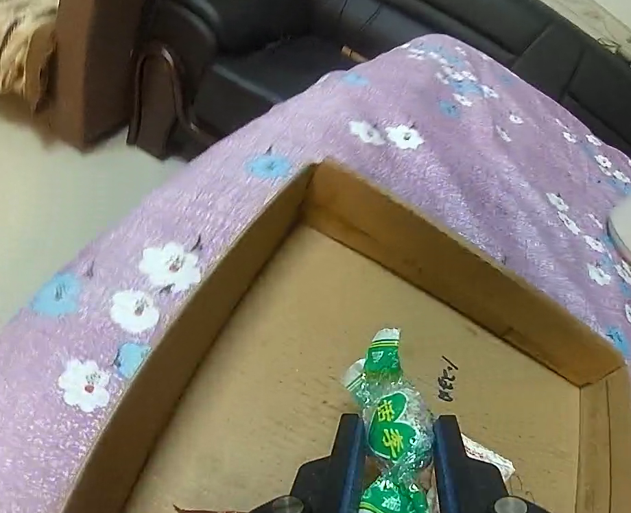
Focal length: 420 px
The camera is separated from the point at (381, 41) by 119.3 centimetres.
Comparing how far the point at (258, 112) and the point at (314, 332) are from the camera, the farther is the point at (258, 112).
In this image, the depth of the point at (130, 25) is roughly 96.7 centimetres.
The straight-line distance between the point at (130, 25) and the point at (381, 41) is 74.5 centimetres.
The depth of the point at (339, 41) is 125.5 centimetres.
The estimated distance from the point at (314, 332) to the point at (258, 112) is 90.6 centimetres.
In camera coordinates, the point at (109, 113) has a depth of 115.2 centimetres.
